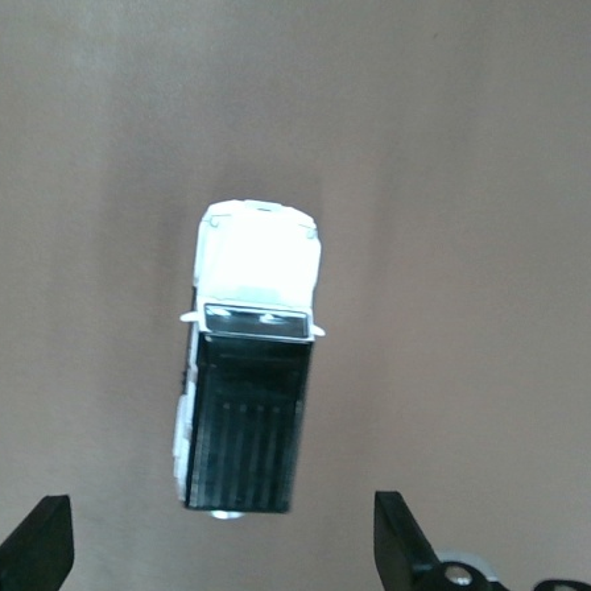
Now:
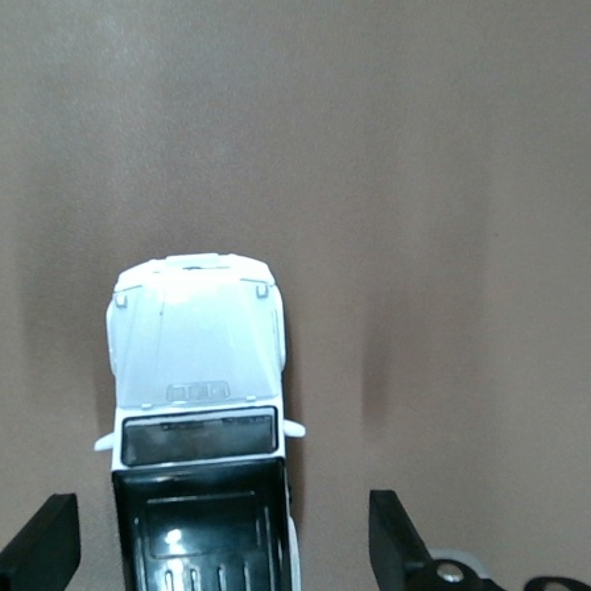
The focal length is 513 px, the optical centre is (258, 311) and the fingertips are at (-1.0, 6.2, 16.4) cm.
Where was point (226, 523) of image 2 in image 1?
[268, 377]
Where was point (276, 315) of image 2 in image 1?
[317, 253]
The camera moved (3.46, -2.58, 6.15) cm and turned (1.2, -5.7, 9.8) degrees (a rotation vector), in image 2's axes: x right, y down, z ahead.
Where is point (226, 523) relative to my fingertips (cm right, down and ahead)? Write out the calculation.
Same point in image 1: (268, 377)
Lens distortion: small
With the camera's turn undone = (268, 377) rotated by (-1.2, 5.7, -9.8) degrees = (331, 381)
Shift in y = 381 - 523 = -142 px
Pixels from centre = 381 - 311 = 70 px
Depth = (focal length * move down - pixels from centre * move ahead) / shift = (513 * (-2.58) - 70 * 6.15) / (-142) = (-1323.54 - 430.5) / (-142) = -1754.04 / (-142) = 12.4 cm
Right of the camera = (x - centre x) * depth / focal length = (226 - 258) * 12.4 / 513 = -0.8 cm
Down from the camera = (y - centre y) * depth / focal length = (523 - 311) * 12.4 / 513 = 5.1 cm
Offset = (right, down, depth) - fingertips = (-0.8, 5.1, 12.4) - (-1.0, 6.2, 16.4) = (0.2, -1.1, -4.0) cm
Between the fingers? maybe
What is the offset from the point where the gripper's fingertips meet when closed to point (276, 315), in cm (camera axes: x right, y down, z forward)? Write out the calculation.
Same point in image 1: (317, 253)
Lens distortion: small
With the camera's turn undone = (317, 253) rotated by (-1.2, 5.7, -9.8) degrees = (359, 249)
Shift in x = 359 - 276 = 83 px
Pixels from centre = 359 - 258 = 101 px
Depth = (focal length * move right - pixels from centre * move ahead) / shift = (513 * 3.46 - 101 * 6.15) / 83 = (1774.98 - 621.15) / 83 = 1153.83 / 83 = 13.9 cm
Right of the camera = (x - centre x) * depth / focal length = (276 - 258) * 13.9 / 513 = 0.5 cm
Down from the camera = (y - centre y) * depth / focal length = (315 - 311) * 13.9 / 513 = 0.1 cm
Offset = (right, down, depth) - fingertips = (0.5, 0.1, 13.9) - (-1.0, 6.2, 16.4) = (1.5, -6.1, -2.5) cm
Between the fingers? no
